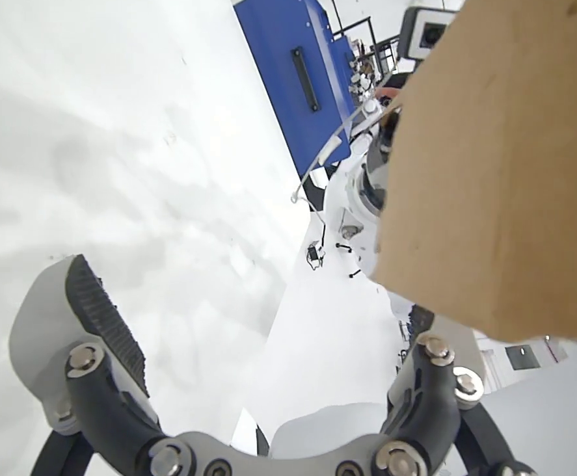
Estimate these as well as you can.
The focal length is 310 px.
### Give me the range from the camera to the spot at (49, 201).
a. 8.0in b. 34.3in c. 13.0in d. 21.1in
a

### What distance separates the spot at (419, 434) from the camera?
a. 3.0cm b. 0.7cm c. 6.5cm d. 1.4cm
c

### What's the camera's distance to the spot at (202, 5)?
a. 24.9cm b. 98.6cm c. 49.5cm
c

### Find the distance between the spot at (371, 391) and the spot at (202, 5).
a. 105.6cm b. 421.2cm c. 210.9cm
b

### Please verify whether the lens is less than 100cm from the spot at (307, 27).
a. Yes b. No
a

